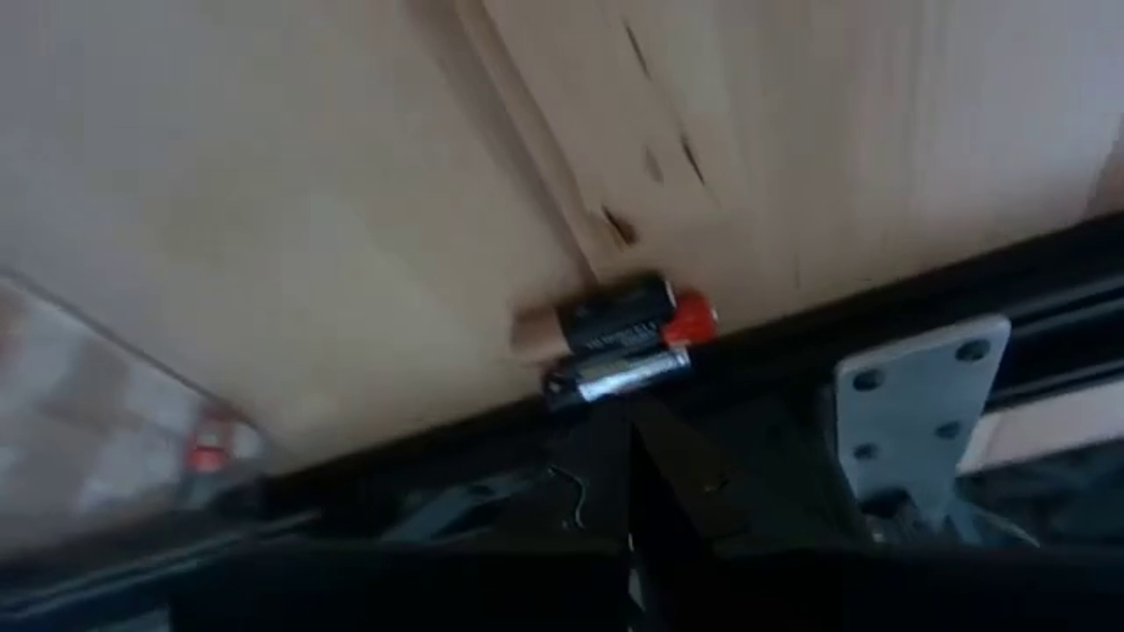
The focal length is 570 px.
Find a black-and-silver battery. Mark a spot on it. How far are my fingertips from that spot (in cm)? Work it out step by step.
Where the fingertips would meet: at (620, 417), depth ≈ 10.9 cm
Black-and-silver battery: at (587, 380), depth ≈ 16.6 cm
Forward = object depth - fingertip depth = 16.6 - 10.9 = 5.7 cm
Right of the fingertips ≈ -0.4 cm
Down from the fingertips ≈ -0.1 cm
Straight-line distance = sqrt(forward^2 + right^2 + down^2) = sqrt(5.7^2 + (-0.4)^2 + (-0.1)^2) = 5.7 cm
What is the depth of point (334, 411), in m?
0.191
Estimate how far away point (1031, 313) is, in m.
0.162
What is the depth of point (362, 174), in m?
0.127
